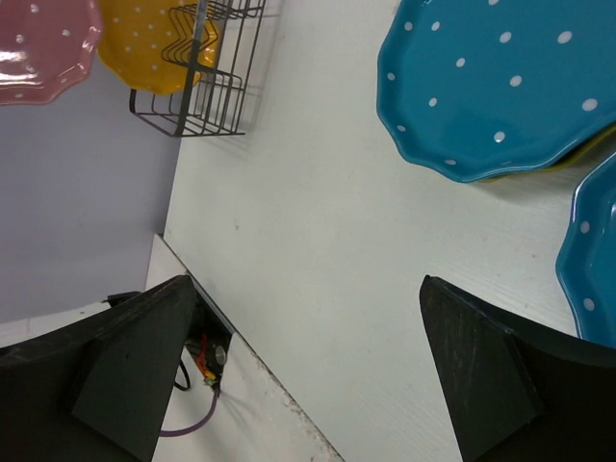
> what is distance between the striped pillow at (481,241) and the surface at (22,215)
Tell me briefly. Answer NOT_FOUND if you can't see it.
NOT_FOUND
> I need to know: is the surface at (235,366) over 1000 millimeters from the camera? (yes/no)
no
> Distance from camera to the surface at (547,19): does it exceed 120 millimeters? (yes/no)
yes
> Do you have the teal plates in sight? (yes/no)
yes
